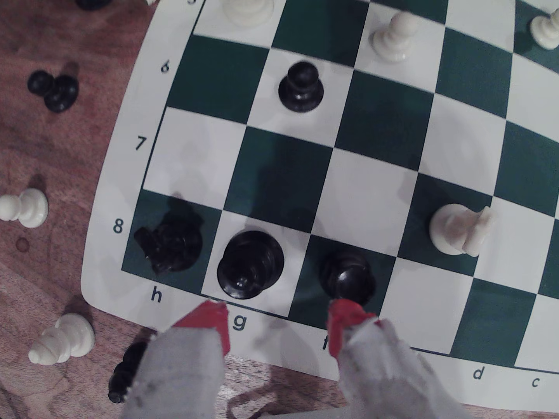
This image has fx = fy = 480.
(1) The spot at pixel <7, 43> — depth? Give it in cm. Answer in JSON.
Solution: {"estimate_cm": 19.8}
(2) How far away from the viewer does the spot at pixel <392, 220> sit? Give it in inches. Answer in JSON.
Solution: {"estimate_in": 7.7}
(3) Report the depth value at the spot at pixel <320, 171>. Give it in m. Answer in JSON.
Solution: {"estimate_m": 0.196}
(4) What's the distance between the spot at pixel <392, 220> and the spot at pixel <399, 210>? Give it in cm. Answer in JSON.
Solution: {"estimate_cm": 0.5}
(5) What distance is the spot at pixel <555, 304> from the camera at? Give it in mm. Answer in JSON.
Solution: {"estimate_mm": 195}
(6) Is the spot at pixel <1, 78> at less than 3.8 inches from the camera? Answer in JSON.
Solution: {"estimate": false}
